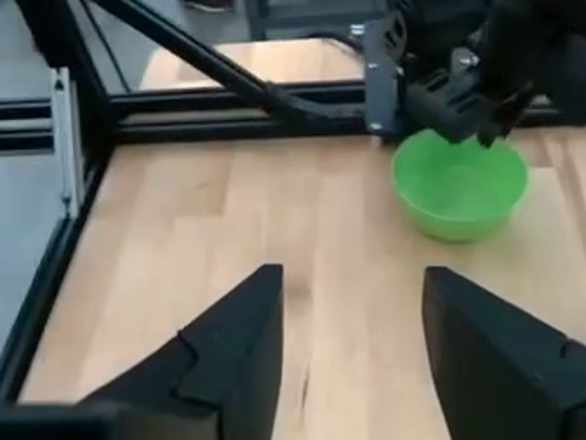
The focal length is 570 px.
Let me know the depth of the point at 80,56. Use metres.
Approx. 0.566 m
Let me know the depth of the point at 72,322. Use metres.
Approx. 0.499 m
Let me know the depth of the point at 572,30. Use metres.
Approx. 0.311 m
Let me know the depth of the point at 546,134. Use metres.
Approx. 0.578 m
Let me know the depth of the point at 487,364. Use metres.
Approx. 0.077 m
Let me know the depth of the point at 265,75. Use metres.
Approx. 0.694 m
